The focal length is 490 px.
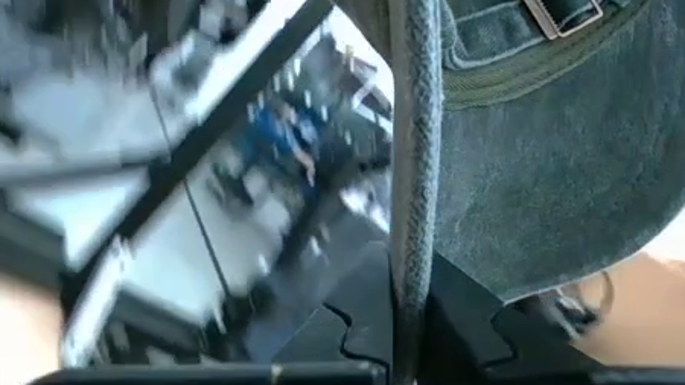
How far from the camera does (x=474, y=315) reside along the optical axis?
0.232 ft

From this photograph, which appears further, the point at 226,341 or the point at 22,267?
the point at 226,341

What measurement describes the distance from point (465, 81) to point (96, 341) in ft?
2.304

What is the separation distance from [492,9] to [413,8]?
80mm

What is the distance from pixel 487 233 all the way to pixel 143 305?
0.721 m

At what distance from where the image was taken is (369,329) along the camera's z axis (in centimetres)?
6.7

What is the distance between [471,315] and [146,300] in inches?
31.87

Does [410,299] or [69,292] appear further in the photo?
[69,292]

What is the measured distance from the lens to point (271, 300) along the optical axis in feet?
2.709

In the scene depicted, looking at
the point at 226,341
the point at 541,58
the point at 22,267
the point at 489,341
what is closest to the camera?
the point at 489,341

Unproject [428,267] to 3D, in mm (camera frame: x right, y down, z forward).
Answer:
(14, 12, 83)

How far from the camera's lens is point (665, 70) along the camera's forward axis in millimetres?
163

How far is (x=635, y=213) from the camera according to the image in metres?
0.170

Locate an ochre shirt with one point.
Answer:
[681,329]

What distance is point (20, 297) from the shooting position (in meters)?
0.604

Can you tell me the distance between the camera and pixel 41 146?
90.8 cm

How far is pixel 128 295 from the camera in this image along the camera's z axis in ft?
2.509

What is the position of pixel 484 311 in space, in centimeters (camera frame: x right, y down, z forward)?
(2.1, 1.7, 7.2)
